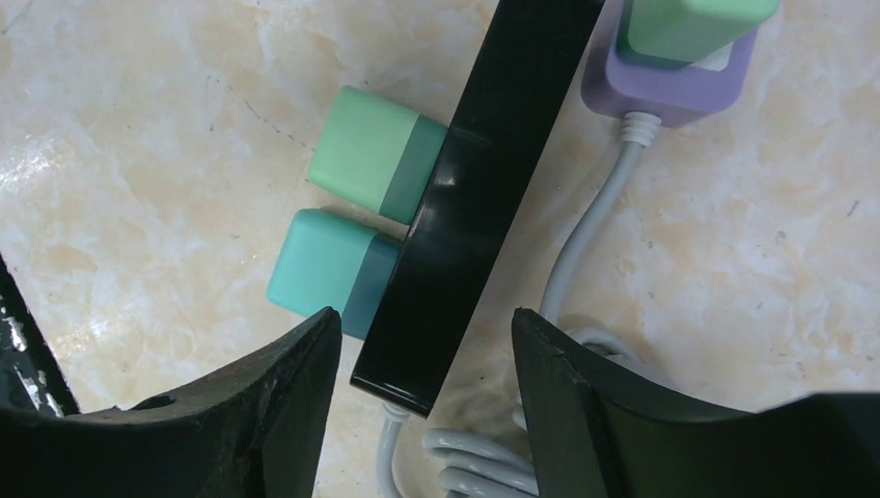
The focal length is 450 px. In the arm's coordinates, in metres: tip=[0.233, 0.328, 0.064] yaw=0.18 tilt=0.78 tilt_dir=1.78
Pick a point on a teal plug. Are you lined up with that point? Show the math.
Teal plug: at (337, 258)
Spot straight below the gripper: (428, 312)
Error right in the image: about -0.036 m
Error up in the image: about 0.016 m
Image right, in the arm's axes = (cos(yaw), sin(yaw)) = (cos(0.18), sin(0.18)) = (0.984, 0.179)
Image up, in the arm's axes = (-sin(yaw), cos(yaw)) = (-0.179, 0.984)
Move = error right * image right + error up * image up = -0.036 * (0.984, 0.179) + 0.016 * (-0.179, 0.984) = (-0.038, 0.009) m
Target = tip + move = (0.233, 0.328) + (-0.038, 0.009) = (0.195, 0.337) m
Length of the move = sqrt((-0.038)^2 + 0.009^2) = 0.039 m
Lined up (within 0.02 m)? 0.039 >= 0.02, so no
